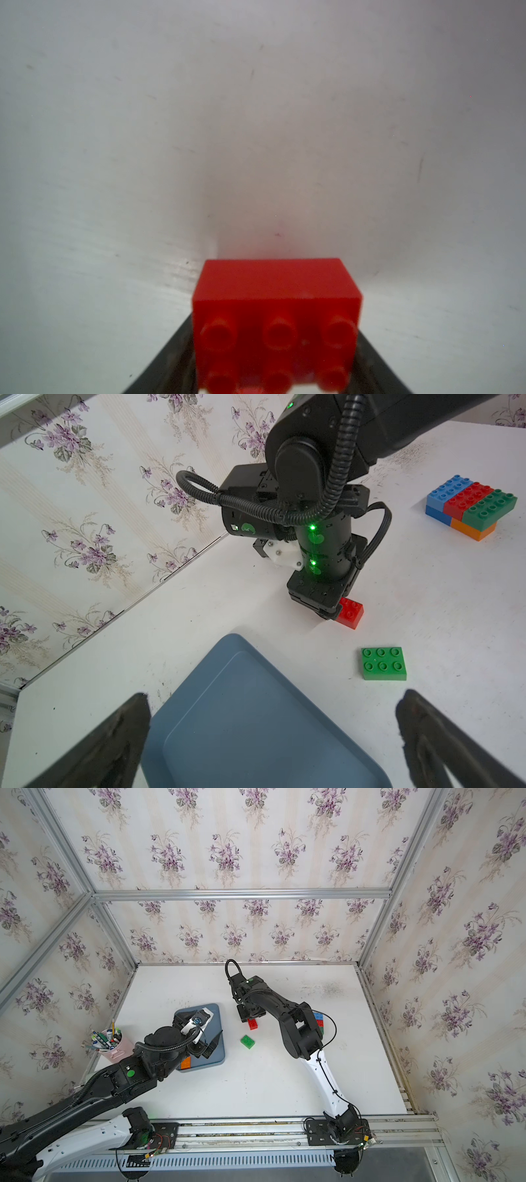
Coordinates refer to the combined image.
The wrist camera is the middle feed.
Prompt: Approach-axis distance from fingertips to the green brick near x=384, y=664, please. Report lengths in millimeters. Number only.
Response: 157

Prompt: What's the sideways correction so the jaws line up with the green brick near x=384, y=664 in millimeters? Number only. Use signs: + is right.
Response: 132

